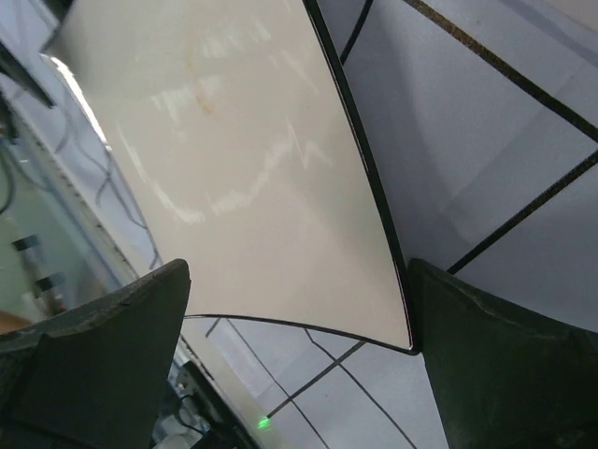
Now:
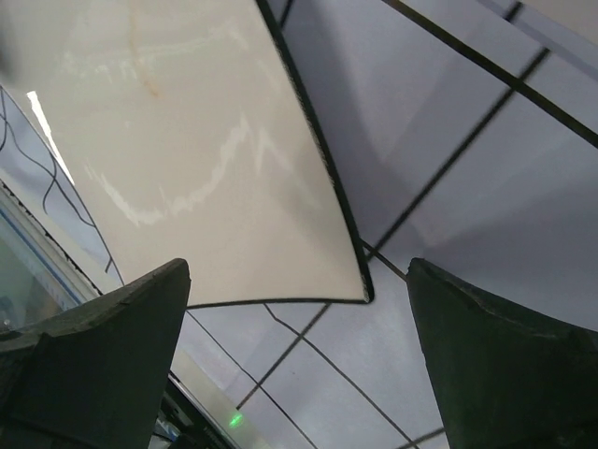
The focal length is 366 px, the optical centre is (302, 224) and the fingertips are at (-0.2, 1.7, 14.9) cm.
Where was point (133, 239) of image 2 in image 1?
[176, 238]
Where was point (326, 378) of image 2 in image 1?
[359, 405]
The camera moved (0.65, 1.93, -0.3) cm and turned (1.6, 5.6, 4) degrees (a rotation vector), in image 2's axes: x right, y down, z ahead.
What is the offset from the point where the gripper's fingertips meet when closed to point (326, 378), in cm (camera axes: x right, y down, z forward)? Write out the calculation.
In image 1: (359, 405)
Lens distortion: small
Corrected for the turn = (359, 405) rotated by (-1.6, -5.6, -4) degrees = (336, 412)
Shift in y = 412 - 378 = 34 px
Pixels from centre = 412 - 224 = 188 px
Depth = (focal length * move down - pixels from centre * move ahead) / shift = (366 * 1.93 - 188 * (-0.3)) / 34 = (706.38 - (-56.4)) / 34 = 762.78 / 34 = 22.4 cm
Right of the camera = (x - centre x) * depth / focal length = (326 - 302) * 22.4 / 366 = 1.5 cm
Down from the camera = (y - centre y) * depth / focal length = (378 - 224) * 22.4 / 366 = 9.4 cm
From the fingertips = (right, down, depth) - fingertips = (1.5, 9.4, 22.4) - (-0.2, 1.7, 14.9) = (1.7, 7.7, 7.5) cm
Between the fingers? no
